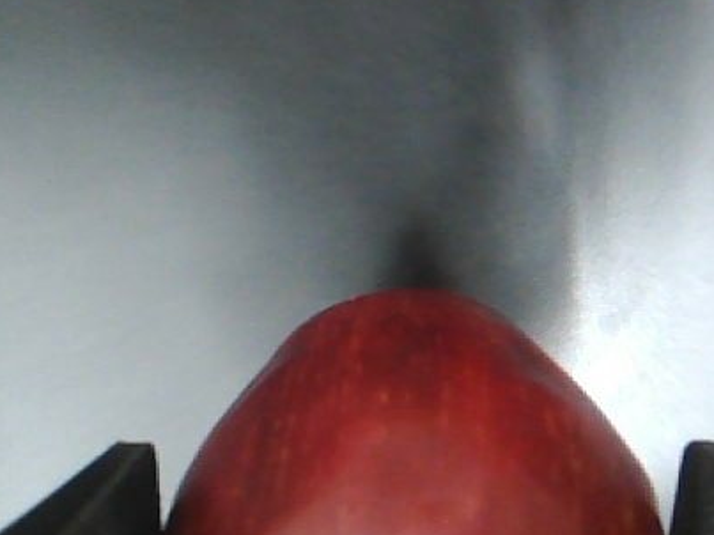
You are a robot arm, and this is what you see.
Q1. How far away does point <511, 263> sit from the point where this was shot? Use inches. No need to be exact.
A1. 7 inches

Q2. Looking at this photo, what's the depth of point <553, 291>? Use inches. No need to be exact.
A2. 8 inches

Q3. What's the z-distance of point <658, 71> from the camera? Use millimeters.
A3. 173 millimeters

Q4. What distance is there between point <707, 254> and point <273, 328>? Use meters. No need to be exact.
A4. 0.10 meters

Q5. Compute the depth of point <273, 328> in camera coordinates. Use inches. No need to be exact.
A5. 8 inches

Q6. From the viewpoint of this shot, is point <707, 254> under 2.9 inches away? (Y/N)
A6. N

